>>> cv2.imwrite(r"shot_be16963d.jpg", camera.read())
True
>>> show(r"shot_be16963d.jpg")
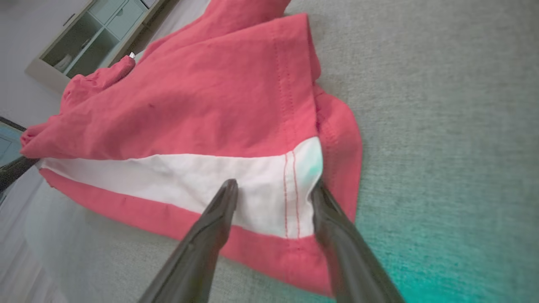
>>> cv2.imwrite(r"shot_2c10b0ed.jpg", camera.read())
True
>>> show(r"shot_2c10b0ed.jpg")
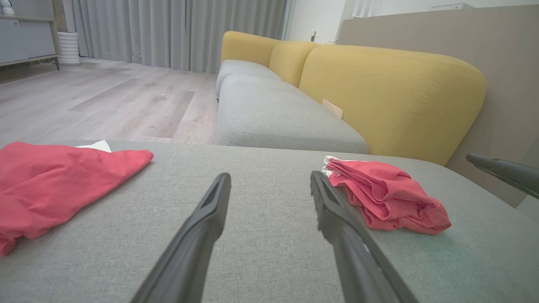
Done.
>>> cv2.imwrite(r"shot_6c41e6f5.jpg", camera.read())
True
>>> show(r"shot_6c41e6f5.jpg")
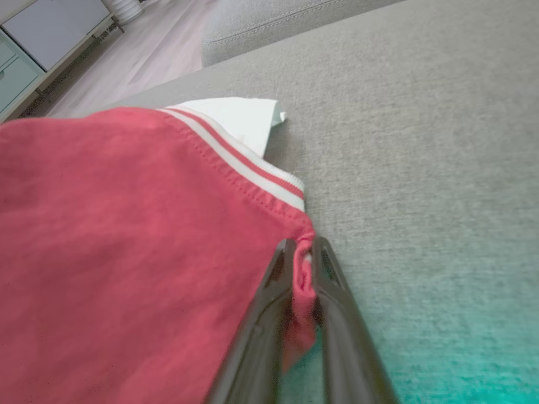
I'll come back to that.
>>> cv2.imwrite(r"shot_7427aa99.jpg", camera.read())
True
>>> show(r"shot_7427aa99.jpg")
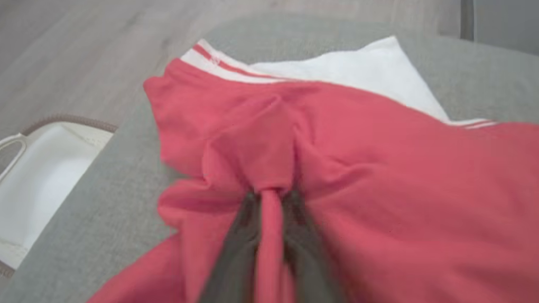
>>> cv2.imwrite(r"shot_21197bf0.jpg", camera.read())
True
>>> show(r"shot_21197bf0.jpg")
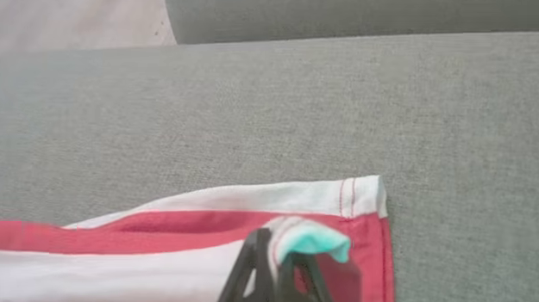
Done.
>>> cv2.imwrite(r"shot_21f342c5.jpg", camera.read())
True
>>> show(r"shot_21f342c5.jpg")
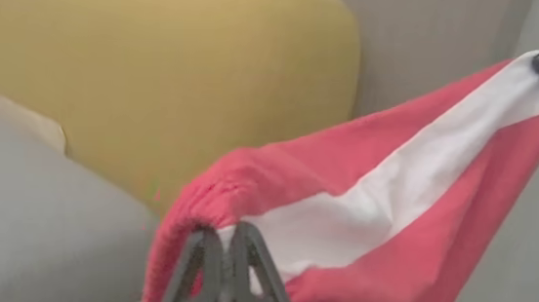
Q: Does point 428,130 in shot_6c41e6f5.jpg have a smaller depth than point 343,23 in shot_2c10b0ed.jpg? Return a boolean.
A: True
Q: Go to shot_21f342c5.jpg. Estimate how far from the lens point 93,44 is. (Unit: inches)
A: Around 30.1 inches
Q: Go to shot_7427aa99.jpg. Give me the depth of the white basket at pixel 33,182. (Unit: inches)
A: Around 17.0 inches
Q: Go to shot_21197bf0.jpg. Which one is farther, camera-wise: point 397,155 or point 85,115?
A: Point 85,115
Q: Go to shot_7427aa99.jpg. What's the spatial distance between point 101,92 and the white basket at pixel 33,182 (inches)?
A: Around 12.9 inches
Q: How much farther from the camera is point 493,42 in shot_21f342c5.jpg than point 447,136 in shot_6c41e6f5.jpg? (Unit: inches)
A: 25.9 inches
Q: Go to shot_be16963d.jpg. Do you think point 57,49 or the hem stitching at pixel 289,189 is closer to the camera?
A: The hem stitching at pixel 289,189
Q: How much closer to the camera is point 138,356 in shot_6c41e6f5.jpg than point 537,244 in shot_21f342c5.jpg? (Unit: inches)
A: 35.9 inches
